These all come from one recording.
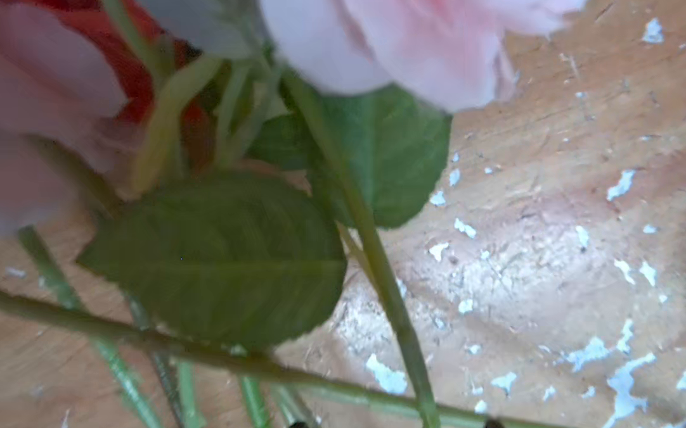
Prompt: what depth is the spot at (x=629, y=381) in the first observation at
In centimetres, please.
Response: It's about 15.7 cm away.

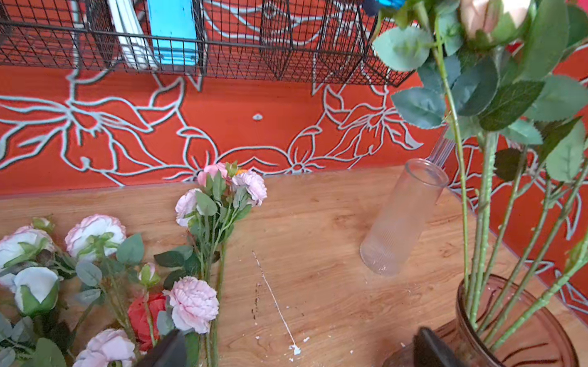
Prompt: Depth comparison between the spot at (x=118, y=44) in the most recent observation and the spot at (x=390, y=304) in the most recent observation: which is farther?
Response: The farther one is the spot at (x=390, y=304) in the most recent observation.

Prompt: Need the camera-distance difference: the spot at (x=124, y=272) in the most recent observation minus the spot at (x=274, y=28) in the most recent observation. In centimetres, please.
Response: Estimated -8.4 cm.

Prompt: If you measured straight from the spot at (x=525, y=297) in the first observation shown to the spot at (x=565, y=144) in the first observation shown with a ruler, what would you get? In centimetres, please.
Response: That's roughly 5.2 cm.

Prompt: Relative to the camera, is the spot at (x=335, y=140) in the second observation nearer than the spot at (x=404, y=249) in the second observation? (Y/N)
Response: N

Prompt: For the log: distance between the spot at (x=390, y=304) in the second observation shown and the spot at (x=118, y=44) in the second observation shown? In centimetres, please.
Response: Around 52.6 cm.

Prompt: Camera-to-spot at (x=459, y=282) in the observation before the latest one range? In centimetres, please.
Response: The spot at (x=459, y=282) in the observation before the latest one sits about 14.3 cm away.

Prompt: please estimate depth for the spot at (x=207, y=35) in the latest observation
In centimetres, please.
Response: Approximately 46.7 cm.

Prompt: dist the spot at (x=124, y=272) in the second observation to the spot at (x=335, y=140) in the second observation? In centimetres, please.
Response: approx 51.3 cm

